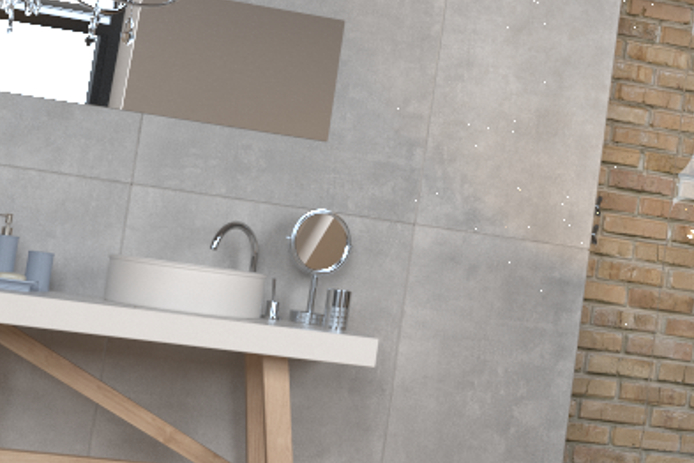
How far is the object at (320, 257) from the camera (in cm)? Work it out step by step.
Opposite edges: (309, 211), (314, 324)
Actual size: about 33.5 cm
Size in the image = sqrt((314 - 309)^2 + (324 - 211)^2) = 113 px
Focal length: about 1570 px
Distance from the camera = focal length * actual size / size in the image = 1570 * 33.5 / 113 = 465.4 cm
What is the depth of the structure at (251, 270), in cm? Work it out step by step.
Opposite edges: (213, 236), (261, 313)
Actual size: about 26.5 cm
Size in the image = sqrt((261 - 213)^2 + (313 - 236)^2) = 91 px
Distance from the camera = focal length * actual size / size in the image = 1570 * 26.5 / 91 = 457.2 cm
